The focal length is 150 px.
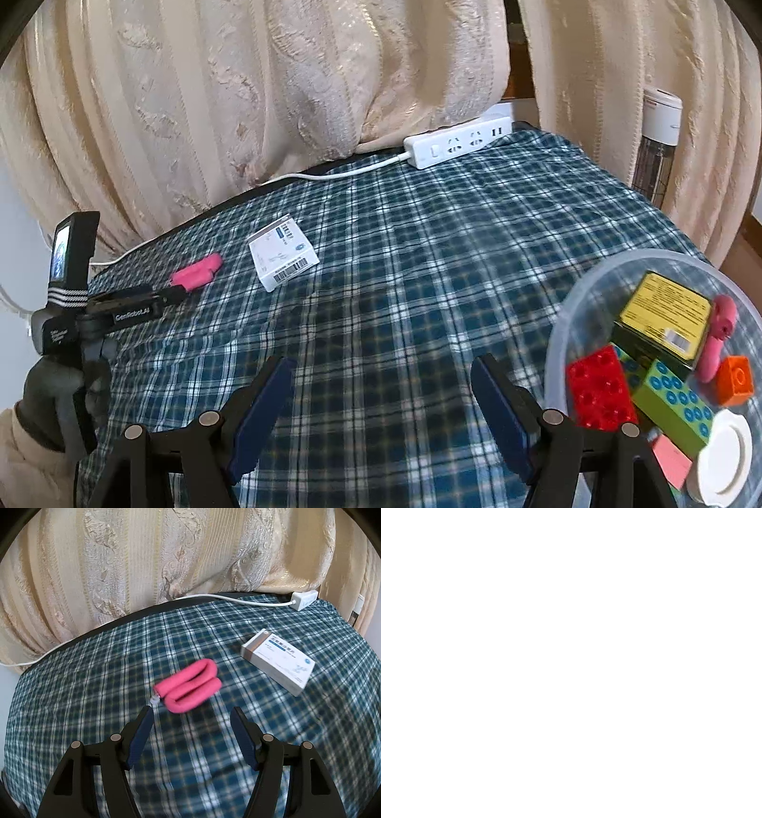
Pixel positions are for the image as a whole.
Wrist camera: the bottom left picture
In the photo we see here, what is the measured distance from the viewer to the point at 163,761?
125mm

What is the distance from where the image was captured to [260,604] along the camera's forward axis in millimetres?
277

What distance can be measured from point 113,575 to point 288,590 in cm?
41.9

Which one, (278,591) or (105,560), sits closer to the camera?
(105,560)

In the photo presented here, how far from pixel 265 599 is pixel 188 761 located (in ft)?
1.27

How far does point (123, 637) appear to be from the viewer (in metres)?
0.26

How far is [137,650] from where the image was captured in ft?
0.77

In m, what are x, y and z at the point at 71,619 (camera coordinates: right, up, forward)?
(-0.304, 0.127, 0.261)

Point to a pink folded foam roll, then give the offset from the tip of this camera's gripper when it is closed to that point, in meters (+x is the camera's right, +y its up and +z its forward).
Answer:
[188,686], offset (-0.003, 0.017, 0.029)

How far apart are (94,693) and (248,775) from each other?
0.745ft

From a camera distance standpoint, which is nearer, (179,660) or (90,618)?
(179,660)

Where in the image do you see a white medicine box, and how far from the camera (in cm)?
[277, 662], 16.5 cm

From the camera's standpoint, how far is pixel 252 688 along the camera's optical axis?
0.552 ft

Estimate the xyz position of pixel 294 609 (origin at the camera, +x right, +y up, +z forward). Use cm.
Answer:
(26.8, 15.5, 28.3)

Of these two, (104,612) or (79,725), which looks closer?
(79,725)

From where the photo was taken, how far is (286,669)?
6.21 inches

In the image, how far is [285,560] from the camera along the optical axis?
267 mm

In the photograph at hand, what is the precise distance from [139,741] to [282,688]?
173 millimetres

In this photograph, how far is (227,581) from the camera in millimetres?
299
